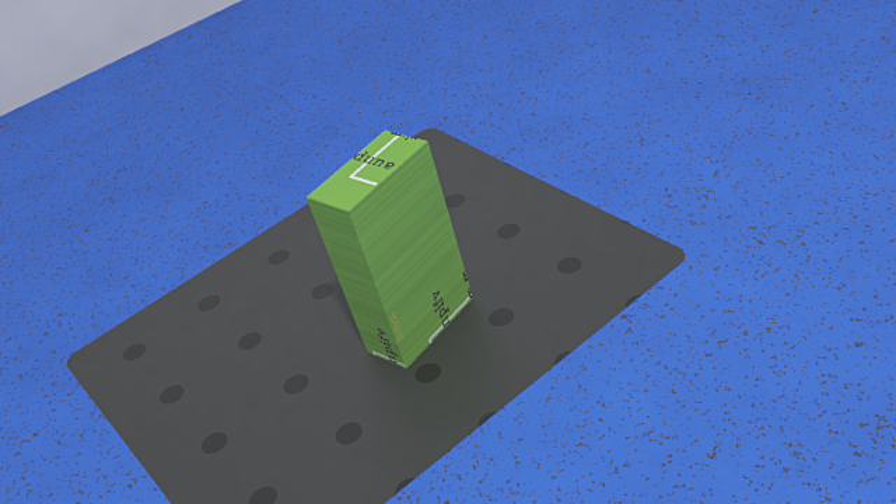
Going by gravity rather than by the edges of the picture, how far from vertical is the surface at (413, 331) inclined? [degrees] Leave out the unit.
0
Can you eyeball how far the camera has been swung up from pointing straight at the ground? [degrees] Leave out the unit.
52
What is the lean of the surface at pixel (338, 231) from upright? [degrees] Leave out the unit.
0
